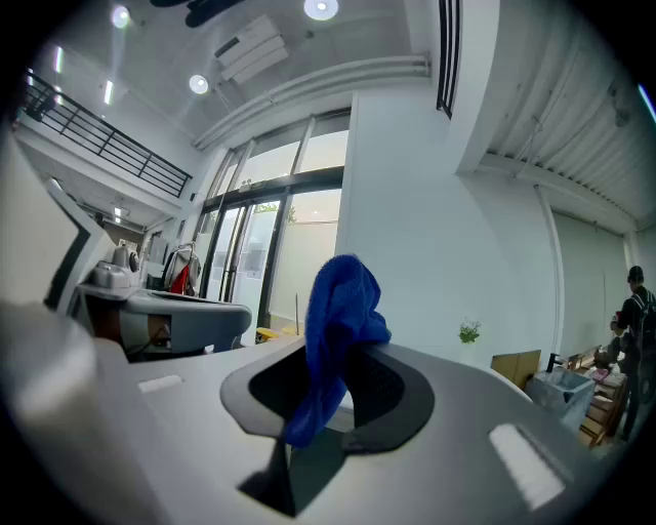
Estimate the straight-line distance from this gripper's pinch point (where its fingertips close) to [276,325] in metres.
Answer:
1.92

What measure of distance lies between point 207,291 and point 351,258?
10.299 feet

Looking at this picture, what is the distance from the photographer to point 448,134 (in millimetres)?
1080

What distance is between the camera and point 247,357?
0.07 m

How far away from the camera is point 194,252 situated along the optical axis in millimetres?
2176

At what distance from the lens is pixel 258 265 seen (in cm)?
197.2

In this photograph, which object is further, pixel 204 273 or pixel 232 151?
pixel 232 151

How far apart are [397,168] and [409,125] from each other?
751 millimetres

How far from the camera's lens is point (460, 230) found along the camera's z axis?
3.359ft

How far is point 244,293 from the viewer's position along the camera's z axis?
1971mm

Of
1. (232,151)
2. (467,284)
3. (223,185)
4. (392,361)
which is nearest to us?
(392,361)

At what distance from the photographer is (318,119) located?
240.6cm

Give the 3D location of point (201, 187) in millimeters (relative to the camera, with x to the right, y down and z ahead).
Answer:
(-2994, -1690, 2757)

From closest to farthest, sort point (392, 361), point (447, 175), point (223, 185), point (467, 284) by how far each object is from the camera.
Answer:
point (392, 361)
point (467, 284)
point (447, 175)
point (223, 185)

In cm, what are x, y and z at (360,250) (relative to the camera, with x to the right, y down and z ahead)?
(24.6, -8.0, 127.9)

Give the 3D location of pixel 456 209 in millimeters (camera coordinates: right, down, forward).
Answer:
(1058, -426, 1059)

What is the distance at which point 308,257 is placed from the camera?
5.851ft

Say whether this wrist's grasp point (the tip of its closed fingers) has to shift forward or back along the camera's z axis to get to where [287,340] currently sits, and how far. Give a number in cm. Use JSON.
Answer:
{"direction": "back", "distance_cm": 2.1}

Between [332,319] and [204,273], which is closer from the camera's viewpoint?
[332,319]

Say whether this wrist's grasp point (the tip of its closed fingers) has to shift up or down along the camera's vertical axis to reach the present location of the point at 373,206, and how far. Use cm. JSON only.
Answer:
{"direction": "up", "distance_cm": 53.3}

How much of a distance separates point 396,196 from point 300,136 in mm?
2337

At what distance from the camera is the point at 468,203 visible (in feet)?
3.36

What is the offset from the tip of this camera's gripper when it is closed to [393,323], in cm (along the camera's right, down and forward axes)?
(47.6, 42.6, 97.0)

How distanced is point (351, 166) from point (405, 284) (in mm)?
1292

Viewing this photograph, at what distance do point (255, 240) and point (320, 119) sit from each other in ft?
8.62

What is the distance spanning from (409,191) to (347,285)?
147.9 cm

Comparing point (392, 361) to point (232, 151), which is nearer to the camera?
point (392, 361)
